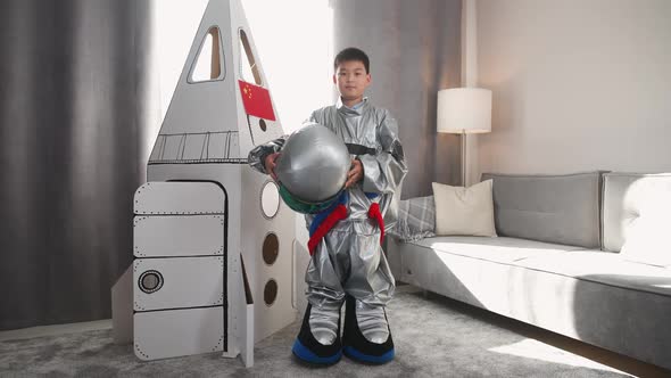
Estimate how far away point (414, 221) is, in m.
2.670
